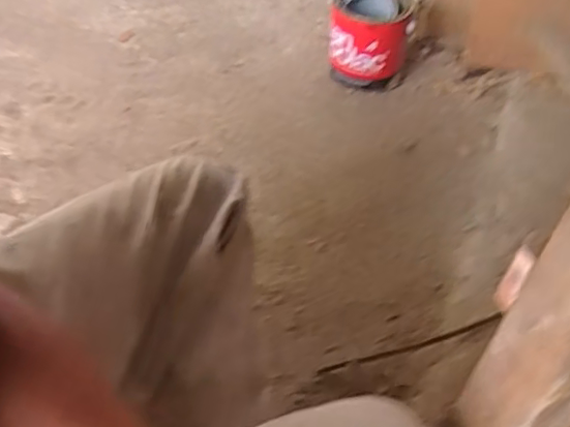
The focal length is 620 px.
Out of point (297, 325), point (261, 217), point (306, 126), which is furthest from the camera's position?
point (306, 126)

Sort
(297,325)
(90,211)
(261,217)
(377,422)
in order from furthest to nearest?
(261,217), (297,325), (90,211), (377,422)

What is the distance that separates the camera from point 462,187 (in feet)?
3.295

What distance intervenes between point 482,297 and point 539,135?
0.382 metres

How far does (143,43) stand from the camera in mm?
1257

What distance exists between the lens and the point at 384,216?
3.225 ft

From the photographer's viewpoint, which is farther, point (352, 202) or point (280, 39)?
point (280, 39)

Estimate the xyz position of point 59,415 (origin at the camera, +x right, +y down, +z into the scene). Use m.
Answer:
(-0.116, 0.105, 0.340)

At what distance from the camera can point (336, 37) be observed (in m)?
1.132

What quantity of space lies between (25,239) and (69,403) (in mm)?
274

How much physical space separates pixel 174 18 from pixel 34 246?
0.869 metres

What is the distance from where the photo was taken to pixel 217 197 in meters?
0.666

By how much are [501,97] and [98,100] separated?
0.748 metres

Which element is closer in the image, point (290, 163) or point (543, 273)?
point (543, 273)

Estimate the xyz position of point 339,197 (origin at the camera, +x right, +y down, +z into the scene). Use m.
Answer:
(0.093, -0.026, 1.001)

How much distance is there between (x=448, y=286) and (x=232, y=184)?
1.260 feet

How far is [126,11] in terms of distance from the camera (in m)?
1.323

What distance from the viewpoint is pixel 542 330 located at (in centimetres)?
39.3

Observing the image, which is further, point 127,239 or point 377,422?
point 127,239

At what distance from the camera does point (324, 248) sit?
93.4 centimetres

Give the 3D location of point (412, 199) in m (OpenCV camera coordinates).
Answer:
(0.212, -0.024, 1.003)

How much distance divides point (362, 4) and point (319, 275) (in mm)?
535

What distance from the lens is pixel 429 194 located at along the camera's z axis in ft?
3.301
